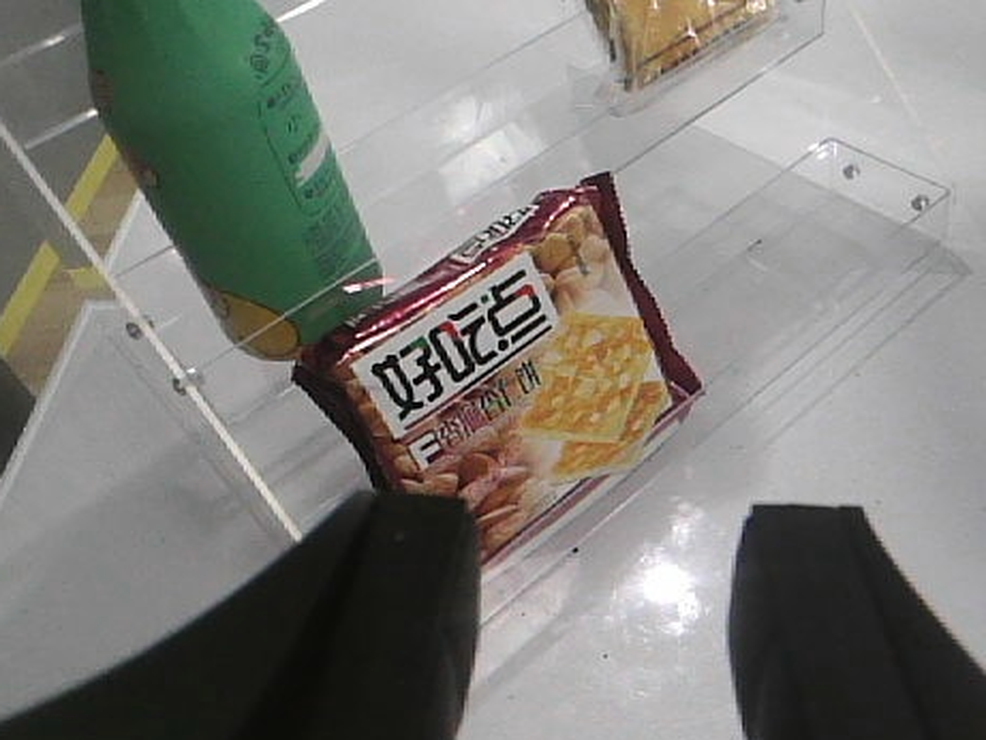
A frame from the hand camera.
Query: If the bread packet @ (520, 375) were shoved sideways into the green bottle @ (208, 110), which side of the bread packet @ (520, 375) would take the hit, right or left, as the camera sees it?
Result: left
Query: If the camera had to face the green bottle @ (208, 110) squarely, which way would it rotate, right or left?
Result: left
